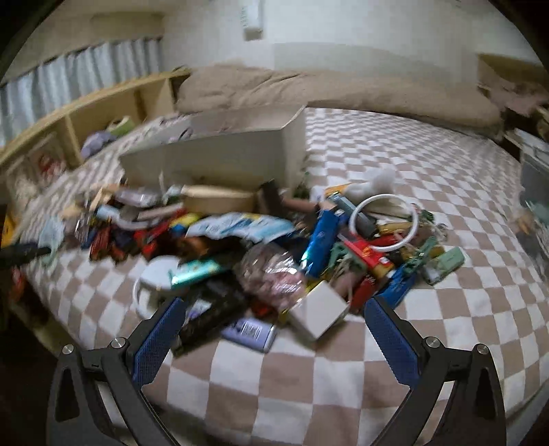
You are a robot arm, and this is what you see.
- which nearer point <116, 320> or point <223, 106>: Point <116, 320>
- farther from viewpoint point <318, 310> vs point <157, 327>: Point <318, 310>
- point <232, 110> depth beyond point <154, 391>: 12.4 inches
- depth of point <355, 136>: 21.4 inches
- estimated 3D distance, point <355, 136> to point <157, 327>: 25.2 inches
